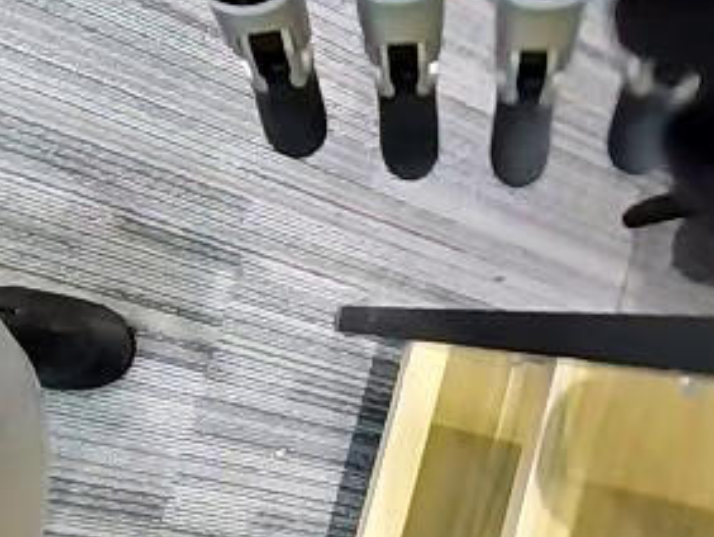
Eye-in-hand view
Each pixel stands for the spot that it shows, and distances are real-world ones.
Going straight from the point at (148, 236) to the point at (416, 24) covers 47.0 centimeters.
The point at (148, 236) is at a depth of 58.9 centimeters.
Measured from the camera, the point at (160, 328) is 59.2 centimeters away.
Seen from the camera, the point at (244, 277) lies at a depth of 60.6 centimeters.
From the lens, the point at (700, 198) is about 6.8 centimeters away.
